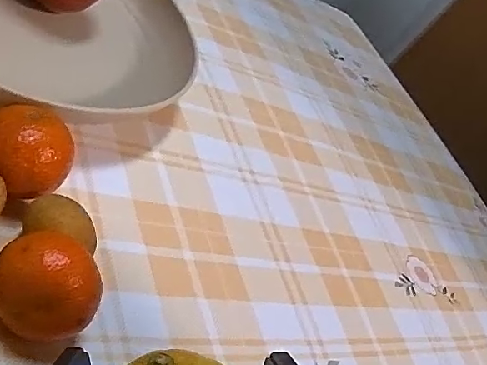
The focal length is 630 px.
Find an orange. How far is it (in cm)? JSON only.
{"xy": [44, 279], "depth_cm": 18.5}
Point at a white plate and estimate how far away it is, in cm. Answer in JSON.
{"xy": [123, 57], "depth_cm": 33.2}
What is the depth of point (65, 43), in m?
0.309
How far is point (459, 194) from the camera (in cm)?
50.3
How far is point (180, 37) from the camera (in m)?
0.343
